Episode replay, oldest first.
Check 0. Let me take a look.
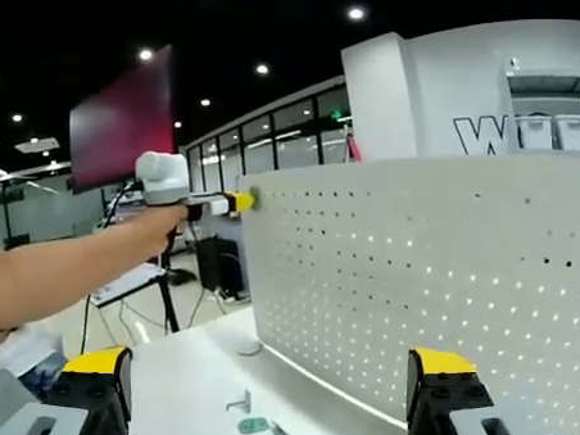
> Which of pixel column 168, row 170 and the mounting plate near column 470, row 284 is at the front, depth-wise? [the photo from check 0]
The mounting plate near column 470, row 284
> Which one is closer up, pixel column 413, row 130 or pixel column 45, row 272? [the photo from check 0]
Pixel column 45, row 272
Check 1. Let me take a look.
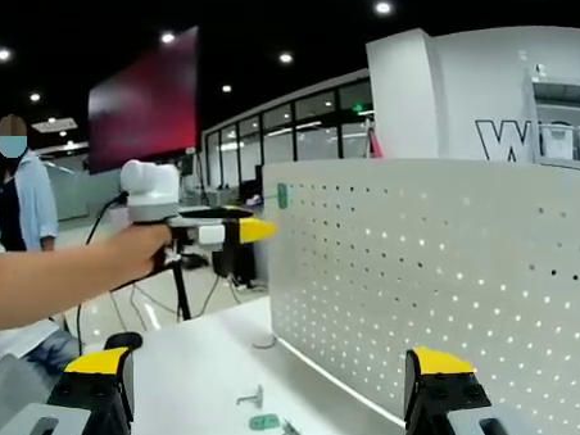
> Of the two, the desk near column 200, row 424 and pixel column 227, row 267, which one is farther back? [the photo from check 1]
Pixel column 227, row 267
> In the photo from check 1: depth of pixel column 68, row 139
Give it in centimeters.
445.5 cm
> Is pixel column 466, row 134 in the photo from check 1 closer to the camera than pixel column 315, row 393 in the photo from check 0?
No
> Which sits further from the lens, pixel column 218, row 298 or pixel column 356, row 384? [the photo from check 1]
Pixel column 218, row 298
